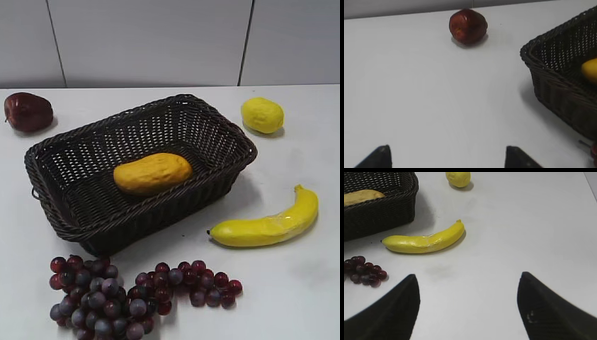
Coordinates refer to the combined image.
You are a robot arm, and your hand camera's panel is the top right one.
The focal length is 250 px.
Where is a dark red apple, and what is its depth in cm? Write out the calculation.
Pixel: (468, 26)
Opposite edges: (451, 35), (485, 18)
Apparent size = √((485 - 451)² + (35 - 18)²) = 38 px
Physical size ≈ 8.3 cm
Depth = focal length × physical size / apparent size = 250 × 8.3 / 38 = 54.6 cm
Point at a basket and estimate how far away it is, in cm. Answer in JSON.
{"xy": [564, 92], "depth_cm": 33.8}
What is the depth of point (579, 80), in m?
0.472
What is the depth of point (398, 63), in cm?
55.8
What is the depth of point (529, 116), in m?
0.434
